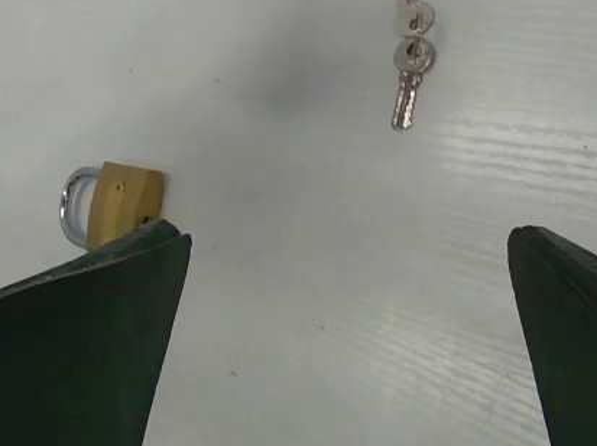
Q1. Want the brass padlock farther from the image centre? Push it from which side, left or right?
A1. Right

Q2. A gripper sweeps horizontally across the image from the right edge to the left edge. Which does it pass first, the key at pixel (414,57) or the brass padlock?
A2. The key

